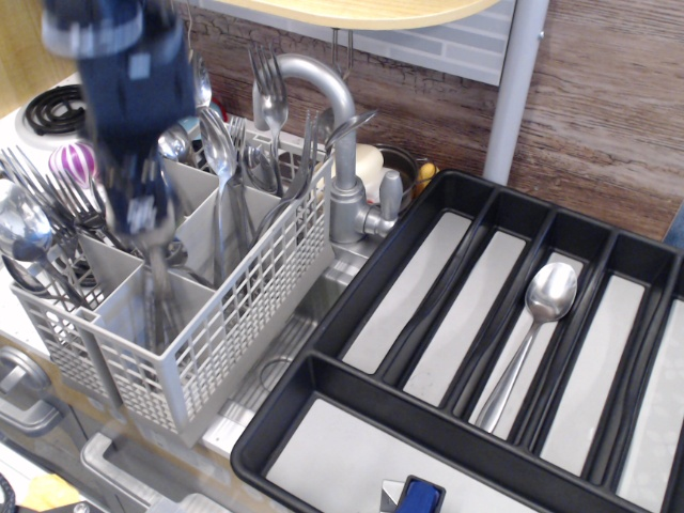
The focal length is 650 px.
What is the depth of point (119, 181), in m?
0.305
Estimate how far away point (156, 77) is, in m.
0.284
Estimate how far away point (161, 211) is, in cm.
33.1
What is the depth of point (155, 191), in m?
0.328
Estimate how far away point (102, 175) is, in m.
0.300
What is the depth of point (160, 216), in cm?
33.8
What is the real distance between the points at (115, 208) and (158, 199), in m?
0.021
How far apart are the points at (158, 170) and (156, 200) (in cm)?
2.7
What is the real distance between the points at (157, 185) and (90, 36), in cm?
7.9
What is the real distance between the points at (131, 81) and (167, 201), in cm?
6.7
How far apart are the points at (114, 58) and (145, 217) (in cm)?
6.8
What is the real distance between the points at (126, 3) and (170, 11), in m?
0.018
